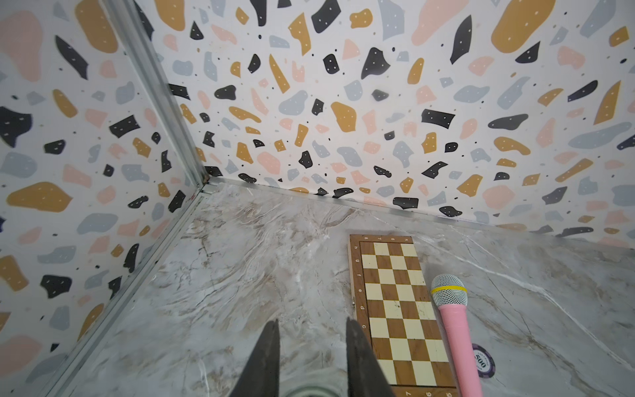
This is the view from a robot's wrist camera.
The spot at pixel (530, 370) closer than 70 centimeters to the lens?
Yep.

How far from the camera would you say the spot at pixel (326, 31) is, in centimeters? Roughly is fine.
33 centimeters.

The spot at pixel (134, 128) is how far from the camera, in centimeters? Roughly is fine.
42 centimeters.

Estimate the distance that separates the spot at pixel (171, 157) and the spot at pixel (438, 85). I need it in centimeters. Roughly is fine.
55 centimeters.

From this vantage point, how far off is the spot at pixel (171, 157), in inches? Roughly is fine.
20 inches.

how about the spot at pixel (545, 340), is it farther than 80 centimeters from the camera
Nope.

